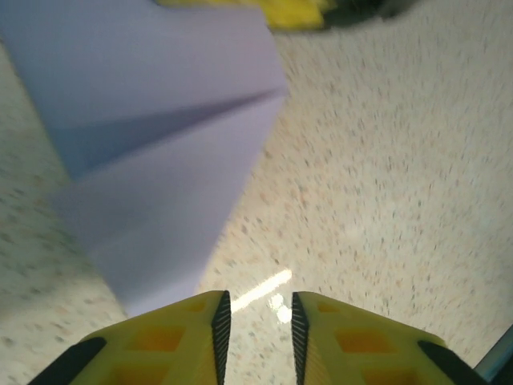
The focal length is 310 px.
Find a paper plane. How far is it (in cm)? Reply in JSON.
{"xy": [160, 144], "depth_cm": 14.8}
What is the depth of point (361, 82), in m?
0.208
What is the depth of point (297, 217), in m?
0.183
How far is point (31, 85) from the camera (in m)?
0.126
